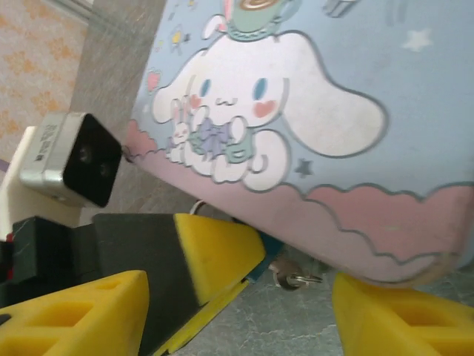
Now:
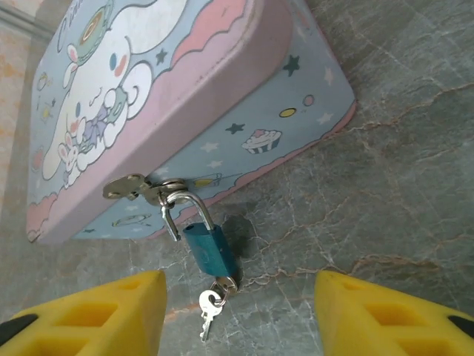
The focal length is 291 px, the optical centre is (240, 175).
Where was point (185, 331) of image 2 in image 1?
hidden
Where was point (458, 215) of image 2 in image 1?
out of view
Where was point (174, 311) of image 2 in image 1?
hidden
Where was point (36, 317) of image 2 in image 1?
on the gripper
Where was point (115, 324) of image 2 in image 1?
on the gripper
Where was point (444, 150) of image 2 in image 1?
out of view
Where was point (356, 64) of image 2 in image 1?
out of view
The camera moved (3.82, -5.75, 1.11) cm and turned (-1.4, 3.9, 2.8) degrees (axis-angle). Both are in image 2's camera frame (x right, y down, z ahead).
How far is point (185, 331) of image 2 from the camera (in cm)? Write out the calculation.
Same point in image 1: hidden, so can't triangulate
Depth ≈ 17.2 cm
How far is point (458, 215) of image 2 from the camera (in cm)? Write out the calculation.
Same point in image 1: out of view, so can't triangulate
Depth ≈ 9.7 cm
